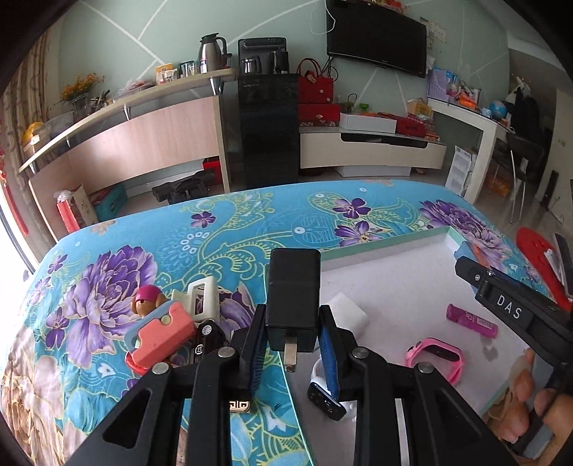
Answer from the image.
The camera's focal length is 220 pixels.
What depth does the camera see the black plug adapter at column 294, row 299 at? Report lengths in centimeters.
That's 10.7 centimeters.
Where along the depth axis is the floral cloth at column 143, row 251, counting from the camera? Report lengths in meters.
The camera is 0.289 meters from the floral cloth at column 143, row 251.
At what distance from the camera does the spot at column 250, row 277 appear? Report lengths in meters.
Depth: 0.259 meters.
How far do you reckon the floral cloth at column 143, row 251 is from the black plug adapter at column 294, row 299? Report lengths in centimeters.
Just about 29.5 centimeters.
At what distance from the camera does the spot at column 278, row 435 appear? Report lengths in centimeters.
It's about 13.1 centimeters away.
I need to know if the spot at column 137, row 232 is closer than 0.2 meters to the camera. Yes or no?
no
